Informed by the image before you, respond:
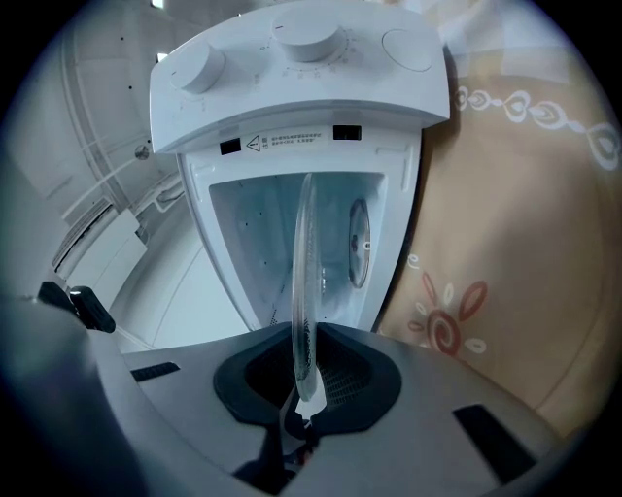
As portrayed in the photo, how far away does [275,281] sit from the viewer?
1.195 ft

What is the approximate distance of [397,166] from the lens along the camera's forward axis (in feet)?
0.340

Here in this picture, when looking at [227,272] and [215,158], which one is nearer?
[215,158]

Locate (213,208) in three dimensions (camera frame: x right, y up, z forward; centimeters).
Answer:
(-10.8, 4.9, 13.9)

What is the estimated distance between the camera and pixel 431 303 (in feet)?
0.364

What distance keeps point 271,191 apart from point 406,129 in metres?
0.300

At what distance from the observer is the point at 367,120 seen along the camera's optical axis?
8.4cm

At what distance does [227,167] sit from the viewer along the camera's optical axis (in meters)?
0.115

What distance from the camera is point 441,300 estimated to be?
99 mm

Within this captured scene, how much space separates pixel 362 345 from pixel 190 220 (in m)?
2.465

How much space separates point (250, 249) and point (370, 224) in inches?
7.96

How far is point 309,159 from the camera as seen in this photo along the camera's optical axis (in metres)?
0.109

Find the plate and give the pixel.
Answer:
(303, 282)

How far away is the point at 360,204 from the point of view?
0.798ft

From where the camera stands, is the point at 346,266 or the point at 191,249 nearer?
the point at 346,266

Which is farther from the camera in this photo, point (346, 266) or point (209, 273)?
point (209, 273)

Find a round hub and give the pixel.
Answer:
(360, 243)

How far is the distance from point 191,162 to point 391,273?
25.1 centimetres

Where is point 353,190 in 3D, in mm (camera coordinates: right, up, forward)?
(84, 130, 288)
